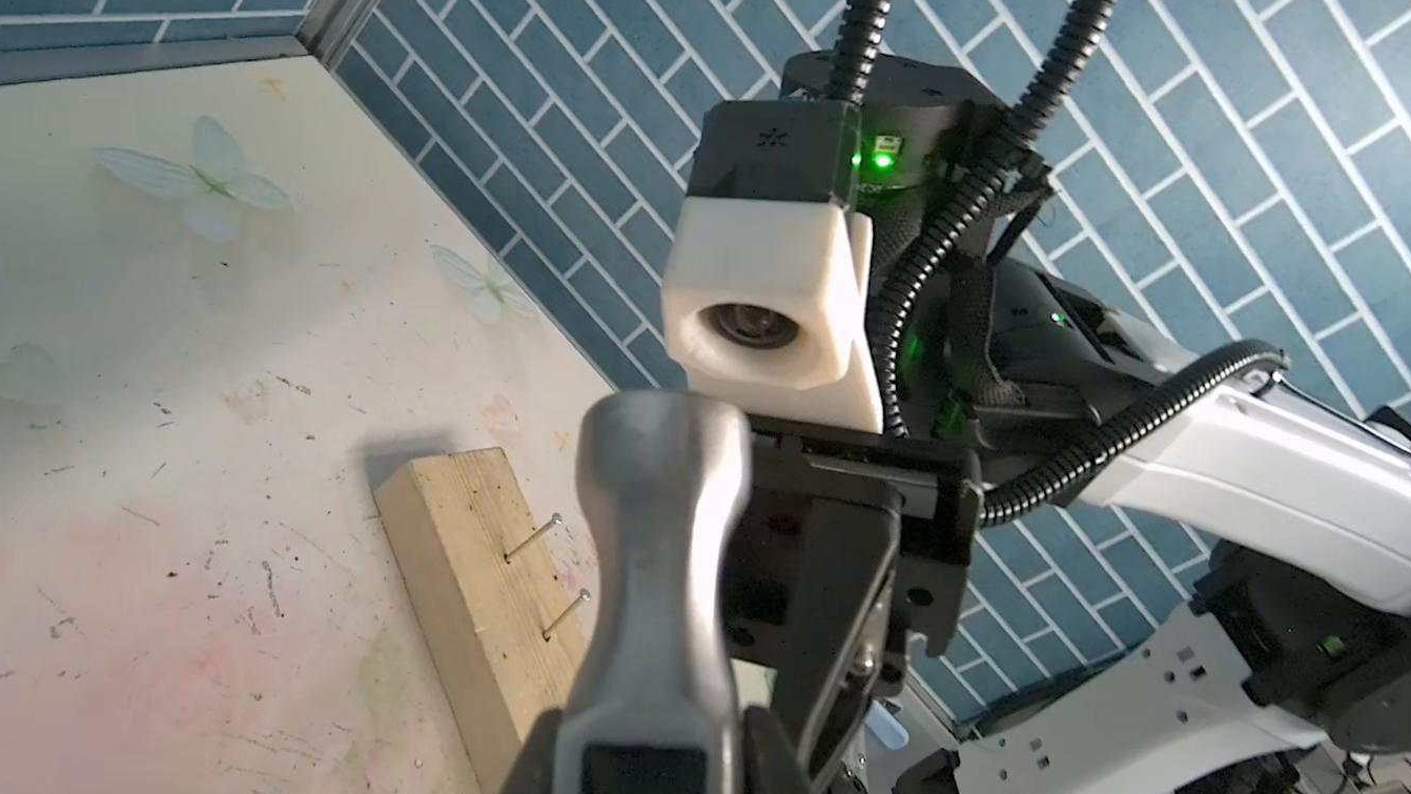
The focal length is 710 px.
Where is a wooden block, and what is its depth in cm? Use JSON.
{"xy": [476, 568], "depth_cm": 41.2}
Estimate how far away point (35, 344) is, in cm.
33.7
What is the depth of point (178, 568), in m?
0.330
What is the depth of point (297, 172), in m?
0.538
